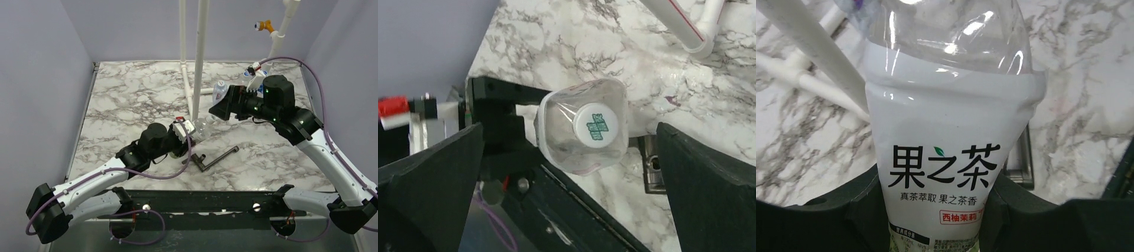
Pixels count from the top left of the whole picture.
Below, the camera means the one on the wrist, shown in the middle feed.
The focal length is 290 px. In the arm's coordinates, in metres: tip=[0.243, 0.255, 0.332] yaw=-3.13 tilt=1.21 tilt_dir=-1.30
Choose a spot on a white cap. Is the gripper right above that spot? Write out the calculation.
White cap: pixel (596, 121)
Spot straight below the gripper: (710, 153)
Offset right in the picture ≈ -0.012 m
Offset up in the picture ≈ 0.012 m
Picture right, in the arm's axes = (cos(yaw), sin(yaw)) = (cos(-3.13), sin(-3.13)) = (-1.000, -0.012)
Picture up, in the arm's axes = (-sin(yaw), cos(yaw)) = (0.012, -1.000)
Move = offset right · picture right + offset up · picture up = -0.012 · (-1.000, -0.012) + 0.012 · (0.012, -1.000) = (0.012, -0.012) m
New position = tip + move = (0.243, 0.255) + (0.012, -0.012) = (0.255, 0.243) m
Distance to move = √(0.012² + (-0.012)²) = 0.017 m
Lined up (within 0.02 m)? 0.017 < 0.02, so yes
